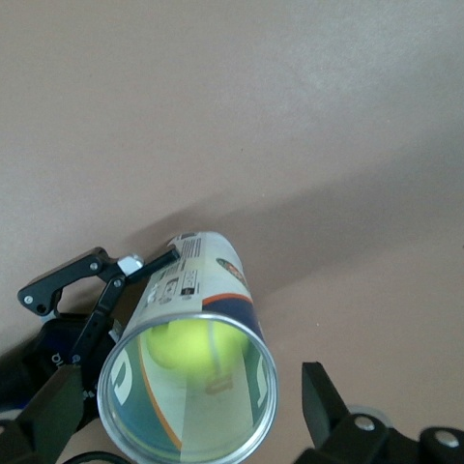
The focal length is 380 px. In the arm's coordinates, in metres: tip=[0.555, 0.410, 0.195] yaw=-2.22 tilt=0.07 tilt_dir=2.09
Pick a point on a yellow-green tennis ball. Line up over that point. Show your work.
Yellow-green tennis ball: at (193, 347)
Spot straight below the gripper: (209, 260)
Offset right in the picture ≈ -0.005 m
Offset up in the picture ≈ -0.023 m
Picture right, in the arm's axes = (cos(yaw), sin(yaw)) = (cos(-2.22), sin(-2.22)) = (-0.605, -0.797)
Picture up, in the arm's axes = (-sin(yaw), cos(yaw)) = (0.797, -0.605)
Move = offset right × picture right + offset up × picture up = -0.005 × (-0.605, -0.797) + (-0.023) × (0.797, -0.605) = (-0.015, 0.018) m
New position = tip + move = (0.555, 0.410) + (-0.015, 0.018) = (0.540, 0.428) m
Length of the move = √((-0.015)² + 0.018²) = 0.023 m
Lined up before moving (within 0.02 m)? 0.023 ≥ 0.02, so no
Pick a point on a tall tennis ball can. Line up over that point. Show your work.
Tall tennis ball can: at (188, 381)
Spot straight below the gripper: (209, 260)
Offset right in the picture ≈ -0.007 m
Offset up in the picture ≈ -0.038 m
Picture right, in the arm's axes = (cos(yaw), sin(yaw)) = (cos(-2.22), sin(-2.22)) = (-0.605, -0.797)
Picture up, in the arm's axes = (-sin(yaw), cos(yaw)) = (0.797, -0.605)
Move = offset right × picture right + offset up × picture up = -0.007 × (-0.605, -0.797) + (-0.038) × (0.797, -0.605) = (-0.026, 0.029) m
New position = tip + move = (0.555, 0.410) + (-0.026, 0.029) = (0.529, 0.439) m
Length of the move = √((-0.026)² + 0.029²) = 0.039 m
Lined up before moving (within 0.02 m)? 0.039 ≥ 0.02, so no
